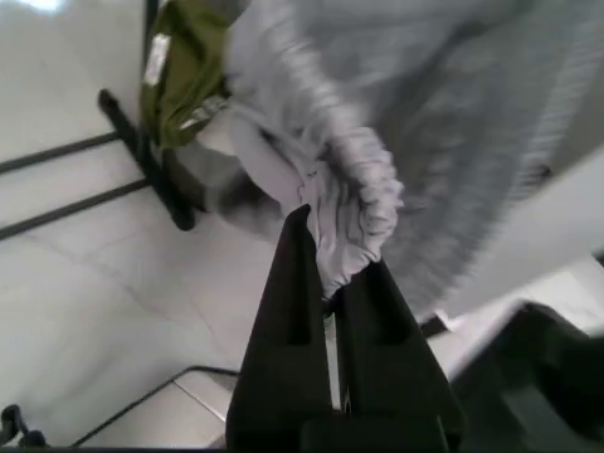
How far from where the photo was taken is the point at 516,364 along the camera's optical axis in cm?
37.9

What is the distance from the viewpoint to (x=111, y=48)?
1072mm

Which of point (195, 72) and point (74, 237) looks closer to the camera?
point (195, 72)

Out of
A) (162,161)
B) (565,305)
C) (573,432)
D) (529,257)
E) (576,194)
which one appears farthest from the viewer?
(565,305)

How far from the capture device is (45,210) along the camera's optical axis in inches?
31.07

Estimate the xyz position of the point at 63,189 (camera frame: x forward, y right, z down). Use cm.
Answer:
(82.6, -49.9, -7.8)

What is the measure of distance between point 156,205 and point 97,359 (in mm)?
340

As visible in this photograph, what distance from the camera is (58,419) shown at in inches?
25.04

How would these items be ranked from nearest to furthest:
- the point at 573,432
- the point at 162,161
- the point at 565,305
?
the point at 573,432 < the point at 162,161 < the point at 565,305

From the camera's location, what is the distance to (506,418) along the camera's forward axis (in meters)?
0.358

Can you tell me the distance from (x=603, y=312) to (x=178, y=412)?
4.302ft

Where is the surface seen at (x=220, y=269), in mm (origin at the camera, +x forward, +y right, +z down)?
(872, -175, 94)

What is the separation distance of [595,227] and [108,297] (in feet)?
2.713

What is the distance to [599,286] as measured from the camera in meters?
1.311

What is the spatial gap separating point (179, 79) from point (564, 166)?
22.24 inches

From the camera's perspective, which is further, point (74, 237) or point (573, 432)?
point (74, 237)

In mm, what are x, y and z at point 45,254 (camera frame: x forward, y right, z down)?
(751, -489, 54)

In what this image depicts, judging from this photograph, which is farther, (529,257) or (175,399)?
(529,257)

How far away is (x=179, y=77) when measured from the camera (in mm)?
500

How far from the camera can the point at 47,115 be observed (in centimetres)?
90.1

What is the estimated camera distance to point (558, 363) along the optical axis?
370 millimetres

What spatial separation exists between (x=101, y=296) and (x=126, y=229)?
151mm

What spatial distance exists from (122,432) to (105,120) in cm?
74.5
